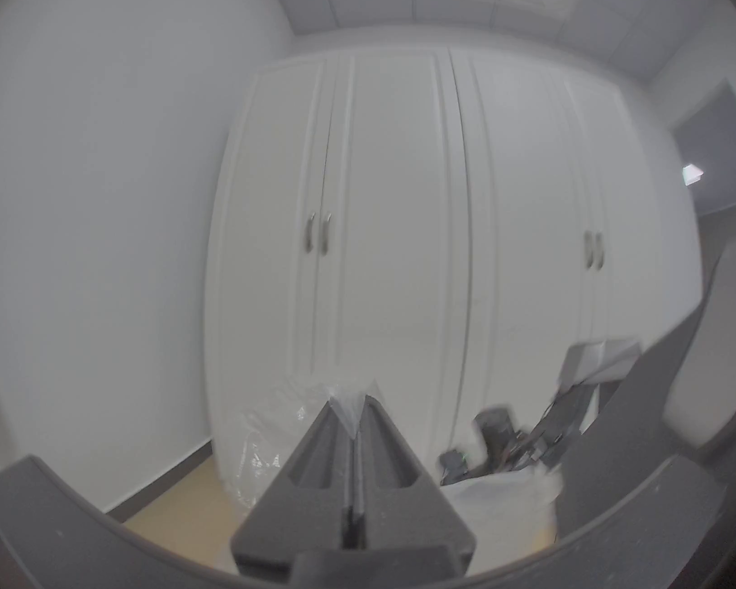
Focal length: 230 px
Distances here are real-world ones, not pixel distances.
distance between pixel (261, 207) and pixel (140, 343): 25.2 in.
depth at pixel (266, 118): 19.2 in.
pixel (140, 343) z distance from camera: 22.6 in.
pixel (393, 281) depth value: 19.3 in.
